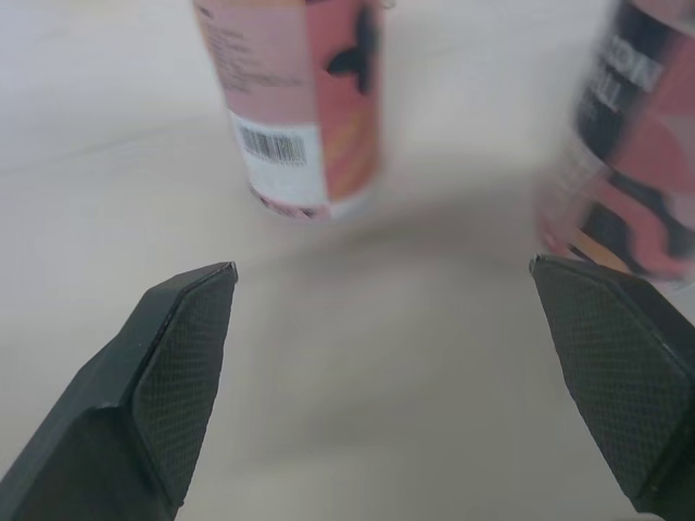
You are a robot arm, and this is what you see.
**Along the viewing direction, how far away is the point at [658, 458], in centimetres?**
6.2 centimetres.

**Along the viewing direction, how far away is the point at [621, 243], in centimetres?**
14.1 centimetres.

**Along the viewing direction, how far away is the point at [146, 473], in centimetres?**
6.1 centimetres.

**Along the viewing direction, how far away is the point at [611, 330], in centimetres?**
7.3 centimetres.

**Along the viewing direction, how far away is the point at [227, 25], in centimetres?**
13.2 centimetres.

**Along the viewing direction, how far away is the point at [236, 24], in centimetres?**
13.1 centimetres.

